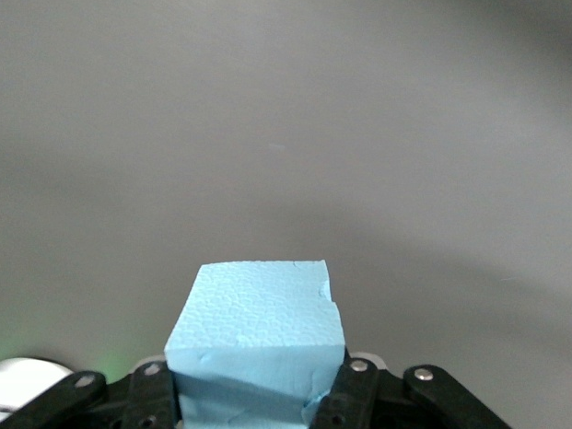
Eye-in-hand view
Prompt: Tell me the distance between the camera and the surface at 17,129. I need it in centimetres. Format: JSON
Response: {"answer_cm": 48.1}

Prompt: distance camera the surface at 551,213
I need it in centimetres. Format: JSON
Response: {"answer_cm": 51.7}

Prompt: What's the 3D distance the surface at 6,156 to the surface at 299,415? I need it in centimetres. Format: JSON
Response: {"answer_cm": 56.1}

Prompt: Estimate how far from the lens the surface at 6,156 is. I need it in centimetres. Format: JSON
Response: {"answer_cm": 49.3}

